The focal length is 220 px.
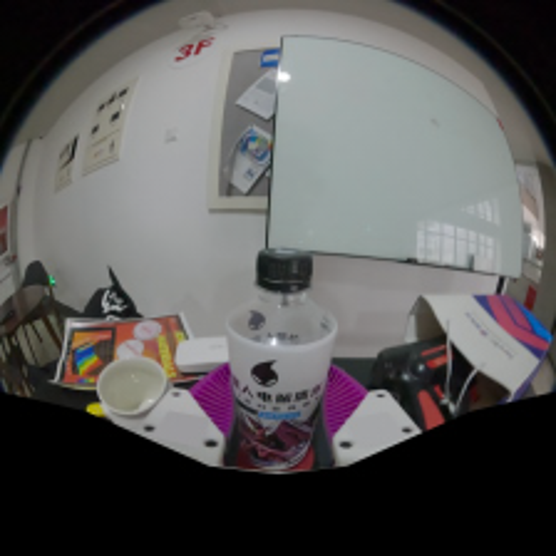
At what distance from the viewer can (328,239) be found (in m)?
0.561

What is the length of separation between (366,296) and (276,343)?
1.078 metres

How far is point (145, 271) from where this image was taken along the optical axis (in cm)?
116.3

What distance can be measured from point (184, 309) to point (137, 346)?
94.6 centimetres

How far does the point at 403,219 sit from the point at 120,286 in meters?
0.839

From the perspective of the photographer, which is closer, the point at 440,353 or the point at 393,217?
the point at 440,353

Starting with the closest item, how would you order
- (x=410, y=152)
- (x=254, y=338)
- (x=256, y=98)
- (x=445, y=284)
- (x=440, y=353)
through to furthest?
(x=254, y=338) → (x=440, y=353) → (x=410, y=152) → (x=256, y=98) → (x=445, y=284)

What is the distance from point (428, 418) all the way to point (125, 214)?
1538mm

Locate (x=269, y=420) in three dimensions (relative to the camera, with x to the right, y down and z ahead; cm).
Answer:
(-0.5, 8.0, 10.2)

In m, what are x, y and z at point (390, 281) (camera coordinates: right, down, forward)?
(0.586, 0.023, 1.026)

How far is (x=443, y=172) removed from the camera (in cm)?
46.7

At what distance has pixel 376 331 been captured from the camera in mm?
1117

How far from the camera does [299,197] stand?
54.8cm

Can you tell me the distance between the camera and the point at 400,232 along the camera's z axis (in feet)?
1.737

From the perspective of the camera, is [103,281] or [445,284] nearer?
[445,284]

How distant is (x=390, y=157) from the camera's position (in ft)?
1.605

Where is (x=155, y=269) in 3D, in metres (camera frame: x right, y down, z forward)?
(-0.736, -0.048, 1.150)

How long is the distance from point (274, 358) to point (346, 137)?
62.0cm

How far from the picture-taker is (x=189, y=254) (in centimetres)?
109.9

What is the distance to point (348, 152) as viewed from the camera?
1.654ft

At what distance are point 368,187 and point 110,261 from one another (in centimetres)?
156.7

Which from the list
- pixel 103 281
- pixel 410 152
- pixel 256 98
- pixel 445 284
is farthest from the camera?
pixel 103 281

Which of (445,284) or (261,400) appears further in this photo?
(445,284)
